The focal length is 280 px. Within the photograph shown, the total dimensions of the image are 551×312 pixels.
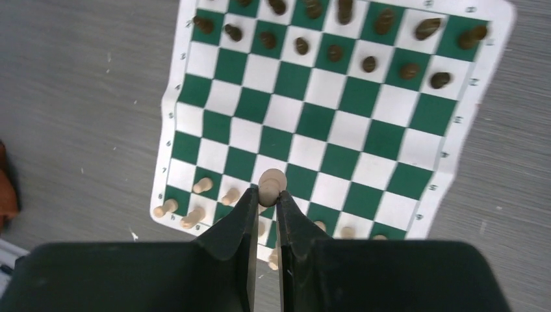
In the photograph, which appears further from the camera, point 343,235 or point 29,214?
point 29,214

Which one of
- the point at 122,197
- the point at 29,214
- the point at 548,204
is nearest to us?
the point at 548,204

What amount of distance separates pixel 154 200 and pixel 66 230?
0.176 metres

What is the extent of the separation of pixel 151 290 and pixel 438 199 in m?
0.325

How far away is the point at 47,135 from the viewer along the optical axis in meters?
0.406

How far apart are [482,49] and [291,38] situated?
0.184 meters

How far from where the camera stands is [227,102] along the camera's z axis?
331 millimetres

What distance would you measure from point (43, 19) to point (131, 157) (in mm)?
218

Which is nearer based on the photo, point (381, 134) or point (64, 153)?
point (381, 134)

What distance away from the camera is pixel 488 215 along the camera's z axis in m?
0.287

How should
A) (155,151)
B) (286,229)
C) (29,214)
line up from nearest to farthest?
(286,229) → (155,151) → (29,214)

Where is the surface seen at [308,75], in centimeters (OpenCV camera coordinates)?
(4.0, -9.1, 30.4)

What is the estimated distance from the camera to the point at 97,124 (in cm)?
38.2

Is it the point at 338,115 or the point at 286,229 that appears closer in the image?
the point at 286,229

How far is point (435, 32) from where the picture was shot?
0.252 metres

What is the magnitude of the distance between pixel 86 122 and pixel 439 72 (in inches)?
17.21

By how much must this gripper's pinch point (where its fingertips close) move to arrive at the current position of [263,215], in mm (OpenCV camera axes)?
(-8, 51, 196)

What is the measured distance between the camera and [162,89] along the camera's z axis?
13.75 inches

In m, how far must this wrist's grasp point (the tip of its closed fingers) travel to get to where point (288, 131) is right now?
0.179

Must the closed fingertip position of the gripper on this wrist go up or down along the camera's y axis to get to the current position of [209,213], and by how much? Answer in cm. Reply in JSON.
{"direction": "down", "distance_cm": 5.2}

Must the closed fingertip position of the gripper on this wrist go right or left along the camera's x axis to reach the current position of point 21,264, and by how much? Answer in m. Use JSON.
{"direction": "left", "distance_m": 0.026}

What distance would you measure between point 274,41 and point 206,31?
3.20 inches

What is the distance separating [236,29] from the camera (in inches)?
12.08

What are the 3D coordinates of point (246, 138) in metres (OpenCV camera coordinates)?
(-0.030, -0.025, 0.333)

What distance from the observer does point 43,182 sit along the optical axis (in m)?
0.425

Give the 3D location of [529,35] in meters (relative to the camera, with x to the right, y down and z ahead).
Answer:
(0.233, -0.113, 0.253)

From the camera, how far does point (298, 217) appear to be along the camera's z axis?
9.9 cm
